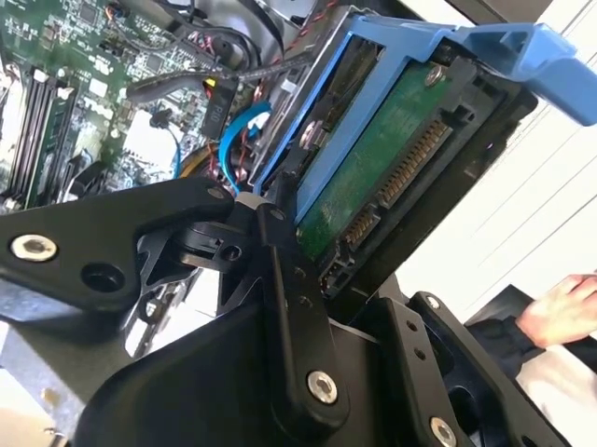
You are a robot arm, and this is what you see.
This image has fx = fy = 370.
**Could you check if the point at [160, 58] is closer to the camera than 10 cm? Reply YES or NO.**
NO.

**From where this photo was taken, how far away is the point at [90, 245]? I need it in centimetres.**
7.1

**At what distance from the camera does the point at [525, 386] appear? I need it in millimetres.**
689

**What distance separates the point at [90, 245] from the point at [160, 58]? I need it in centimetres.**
29.2

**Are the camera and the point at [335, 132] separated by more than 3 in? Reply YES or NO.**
YES.

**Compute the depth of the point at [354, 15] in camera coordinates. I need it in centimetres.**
17.5

